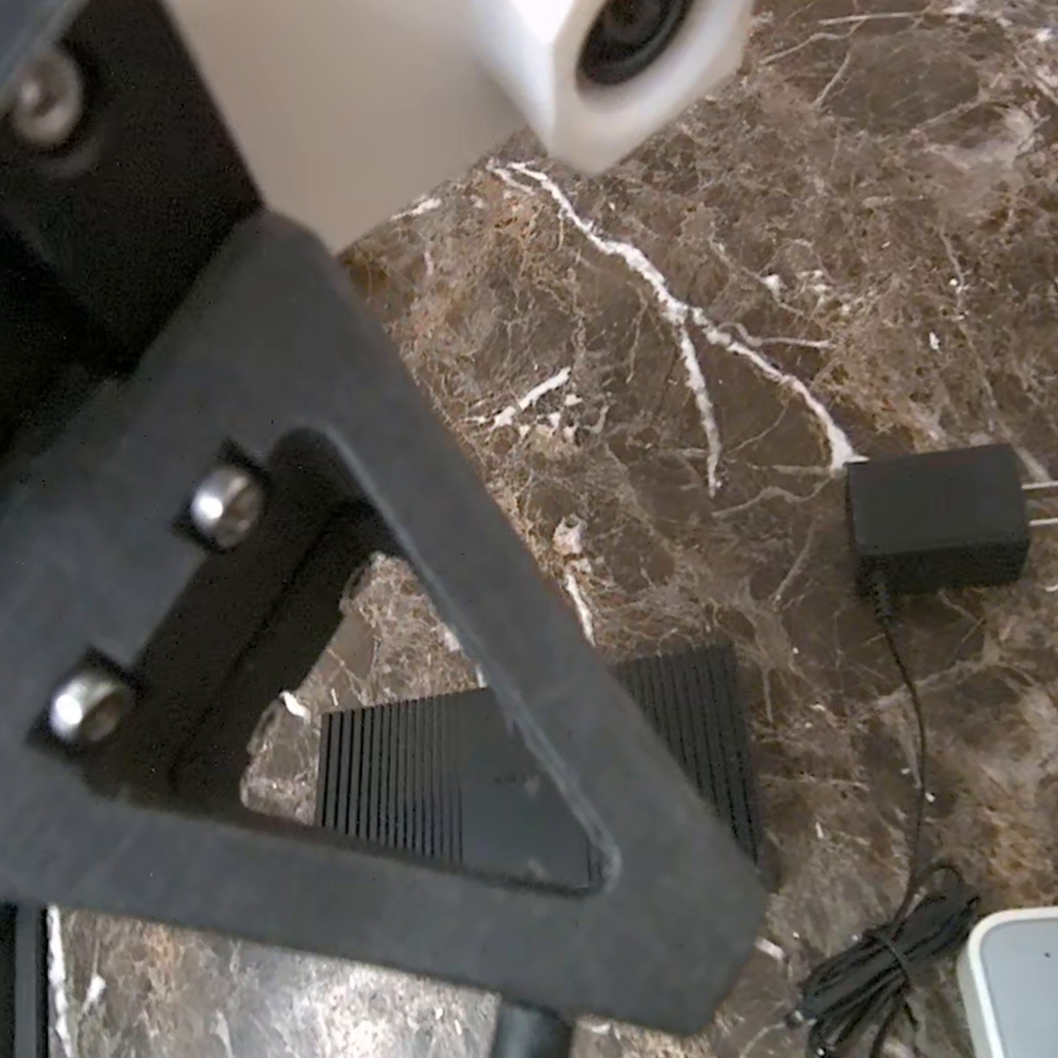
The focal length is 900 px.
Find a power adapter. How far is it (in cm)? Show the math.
Location: (945, 523)
Edges: (952, 450), (970, 584)
Size in pixels = √((970 - 952)² + (584 - 450)²) = 135 px
Actual size ≈ 4.0 cm
Depth = focal length · actual size / size in pixels = 900 · 4.0 / 135 = 26.7 cm
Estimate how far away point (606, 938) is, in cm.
8.5
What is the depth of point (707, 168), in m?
0.409
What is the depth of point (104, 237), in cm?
7.0
